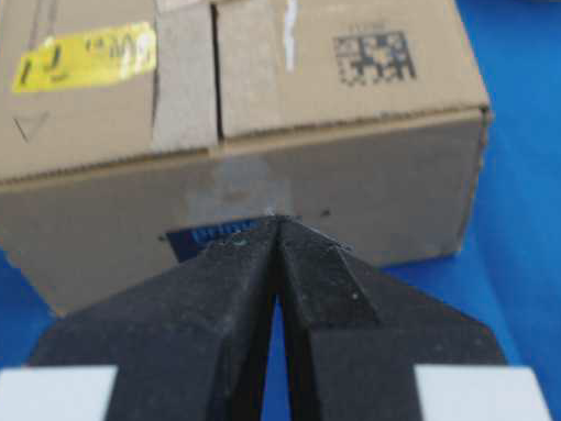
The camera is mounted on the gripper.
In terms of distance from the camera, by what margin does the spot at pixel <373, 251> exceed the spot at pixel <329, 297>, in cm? My estimate is 23.5 cm.
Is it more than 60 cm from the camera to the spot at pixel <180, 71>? No.
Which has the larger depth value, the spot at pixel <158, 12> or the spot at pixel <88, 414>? The spot at pixel <158, 12> is further.
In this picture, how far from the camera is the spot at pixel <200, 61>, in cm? 28.7 cm, roughly.
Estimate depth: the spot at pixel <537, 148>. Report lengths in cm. 37.3 cm or so.
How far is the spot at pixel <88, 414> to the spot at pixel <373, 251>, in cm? roughly 26.9 cm
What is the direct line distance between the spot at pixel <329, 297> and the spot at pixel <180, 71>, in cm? About 21.1 cm.
